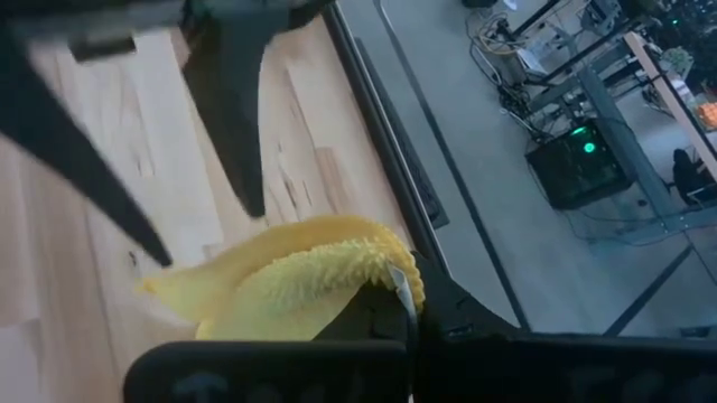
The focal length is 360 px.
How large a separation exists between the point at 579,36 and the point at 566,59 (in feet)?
0.91

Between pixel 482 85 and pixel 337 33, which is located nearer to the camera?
pixel 337 33

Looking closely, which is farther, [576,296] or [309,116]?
[576,296]

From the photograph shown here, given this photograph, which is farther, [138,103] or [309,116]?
[309,116]

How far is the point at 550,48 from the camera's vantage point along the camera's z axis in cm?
331.4

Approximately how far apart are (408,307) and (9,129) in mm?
112

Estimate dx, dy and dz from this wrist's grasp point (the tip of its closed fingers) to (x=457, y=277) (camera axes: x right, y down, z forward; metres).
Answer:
(0.444, 0.330, 1.597)

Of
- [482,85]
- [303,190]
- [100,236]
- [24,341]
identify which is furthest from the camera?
[482,85]

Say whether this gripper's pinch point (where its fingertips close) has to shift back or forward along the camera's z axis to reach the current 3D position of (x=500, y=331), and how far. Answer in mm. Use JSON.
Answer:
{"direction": "back", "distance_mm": 50}

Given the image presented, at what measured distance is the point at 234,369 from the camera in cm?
3.5

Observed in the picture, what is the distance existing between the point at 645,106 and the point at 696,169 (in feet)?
2.04

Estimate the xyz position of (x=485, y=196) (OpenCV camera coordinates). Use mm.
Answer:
(728, -38, 2119)

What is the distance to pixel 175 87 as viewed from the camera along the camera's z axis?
0.36 meters

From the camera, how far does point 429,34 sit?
257.2 cm

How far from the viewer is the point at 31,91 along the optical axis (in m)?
0.10

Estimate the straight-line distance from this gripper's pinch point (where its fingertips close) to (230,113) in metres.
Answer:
0.08

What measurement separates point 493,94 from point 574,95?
2.101 feet

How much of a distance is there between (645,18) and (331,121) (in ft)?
10.14

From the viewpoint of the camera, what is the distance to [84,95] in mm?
311

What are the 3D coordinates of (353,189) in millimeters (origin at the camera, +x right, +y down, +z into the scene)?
(-9, -16, 441)

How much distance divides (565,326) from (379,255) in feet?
7.74

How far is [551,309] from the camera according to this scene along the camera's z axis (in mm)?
2026

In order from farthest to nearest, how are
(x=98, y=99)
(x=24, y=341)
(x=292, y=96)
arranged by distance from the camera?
1. (x=292, y=96)
2. (x=98, y=99)
3. (x=24, y=341)

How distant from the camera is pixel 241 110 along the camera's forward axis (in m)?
0.13

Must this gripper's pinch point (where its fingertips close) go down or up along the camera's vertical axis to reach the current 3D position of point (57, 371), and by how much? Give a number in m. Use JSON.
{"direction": "down", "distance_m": 0.091}

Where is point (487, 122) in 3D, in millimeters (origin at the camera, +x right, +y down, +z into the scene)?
(879, -558, 2509)

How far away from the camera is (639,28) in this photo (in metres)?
2.53
